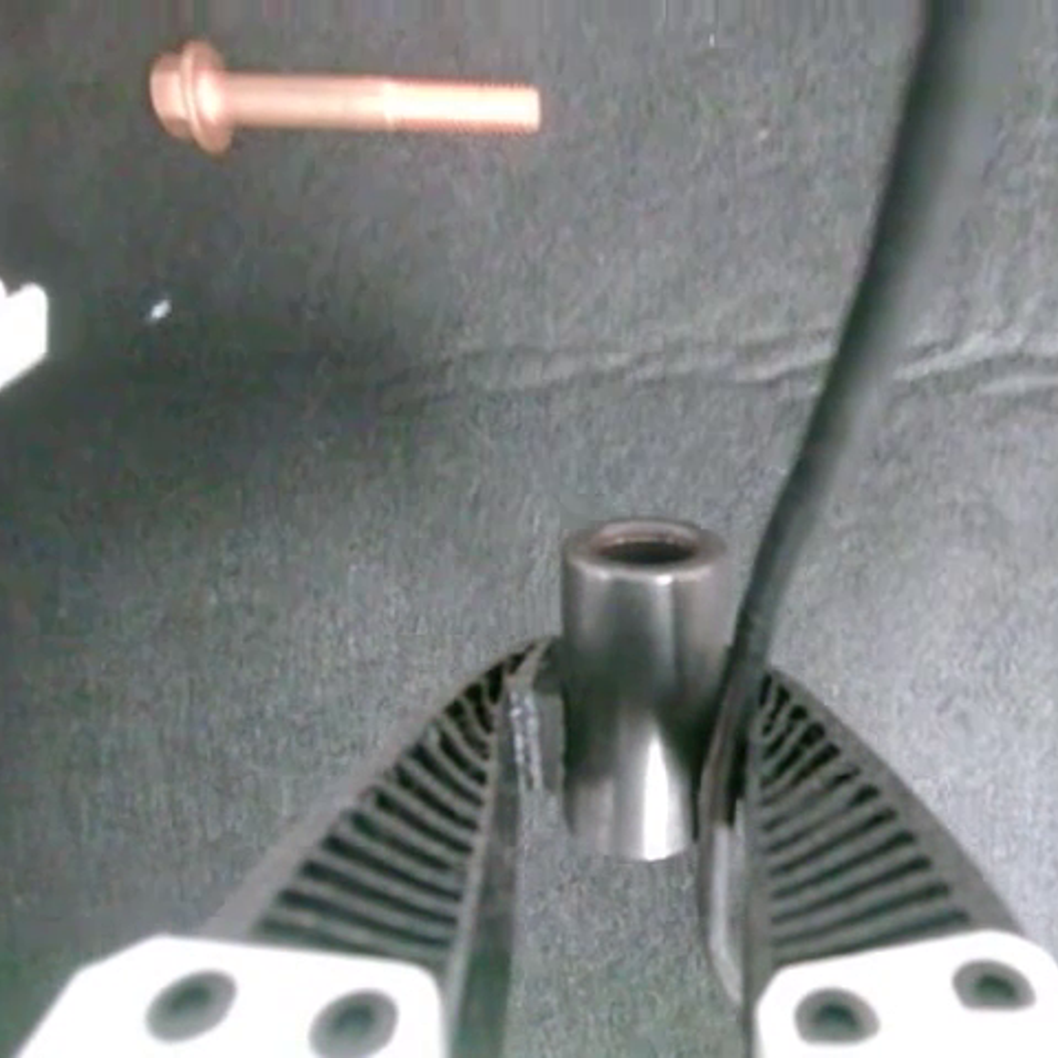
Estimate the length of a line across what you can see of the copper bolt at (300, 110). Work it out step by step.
Real size ~ 6.5 cm
Endpoints: (150, 90), (461, 132)
Size in the image = sqrt((461 - 150)**2 + (132 - 90)**2) = 314 px
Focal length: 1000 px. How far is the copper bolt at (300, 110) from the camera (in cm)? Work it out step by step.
Depth = focal length * real size / size in the image = 1000 * 6.5 / 314 = 20.7 cm
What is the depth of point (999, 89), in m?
0.223
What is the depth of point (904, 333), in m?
0.219
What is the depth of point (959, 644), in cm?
22.8
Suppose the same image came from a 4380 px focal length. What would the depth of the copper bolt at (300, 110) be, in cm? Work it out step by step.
Depth = focal length * real size / size in the image = 4380 * 6.5 / 314 = 90.7 cm
